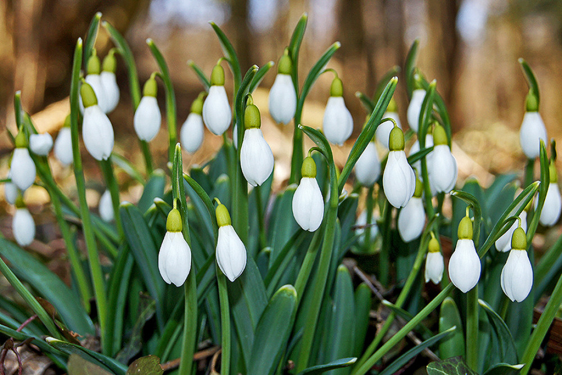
**Is the width of the white flower bell seen at (254, 149) above 1 in? True or false?**
False.

**Length of the white flower bell seen at (254, 149)?**
About 1.2 in, I think.

**Between the green stalk seen at (81, 197) and the white flower bell seen at (254, 149), which is nearer the lens?**
The white flower bell, I think.

**how long is the green stalk seen at (81, 197)**
About 5.1 in, I think.

**The green leaf seen at (145, 366) — depth?**
Depth: 8.5 in.

